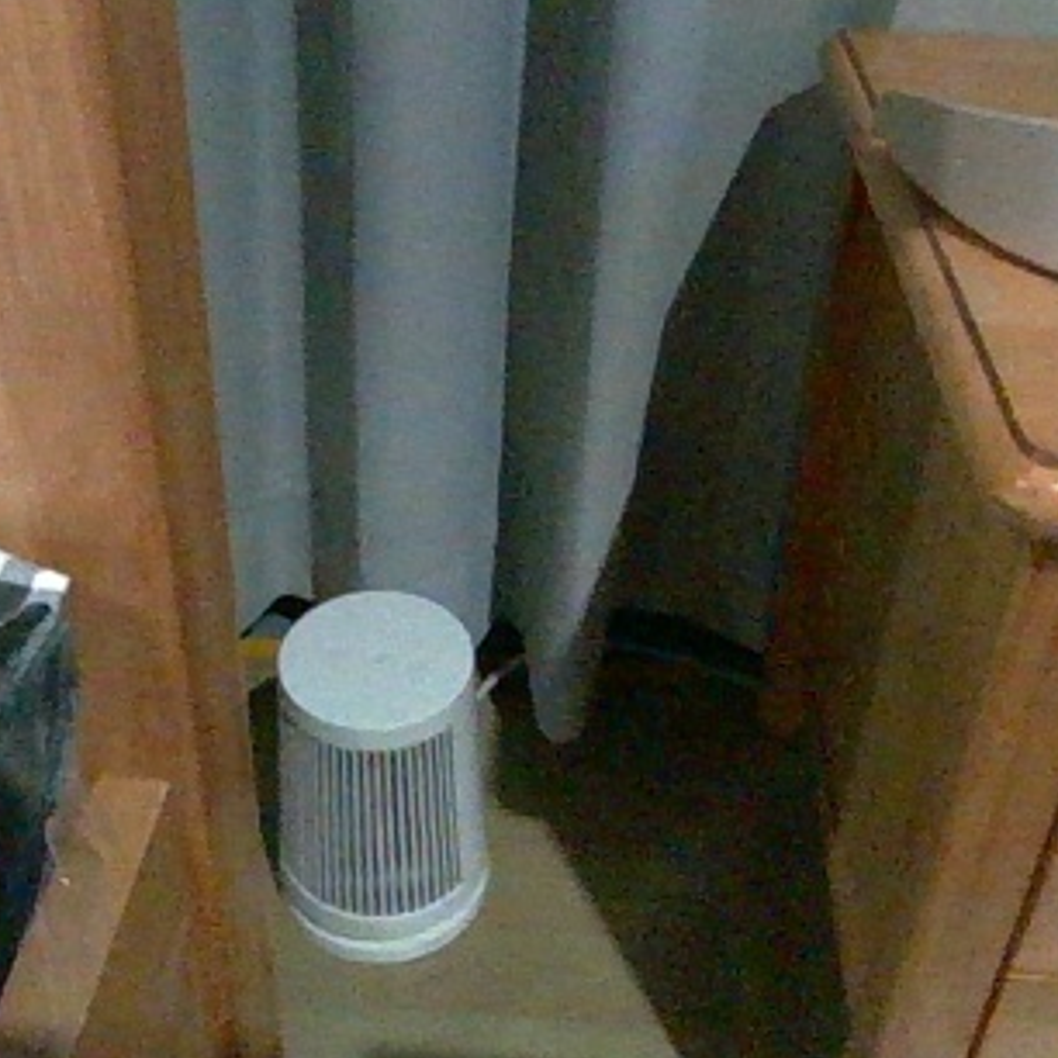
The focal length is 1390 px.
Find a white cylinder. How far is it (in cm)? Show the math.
Pixel: (385, 776)
Edge pixels: (375, 592), (387, 959)
Size in the image = √((387 − 375)² + (959 − 592)²) = 367 px
Real size ≈ 22.1 cm
Depth = focal length × real size / size in the image = 1390 × 22.1 / 367 = 83.7 cm
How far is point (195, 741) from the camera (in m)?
0.405
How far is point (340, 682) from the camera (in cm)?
77.2
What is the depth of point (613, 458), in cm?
81.4
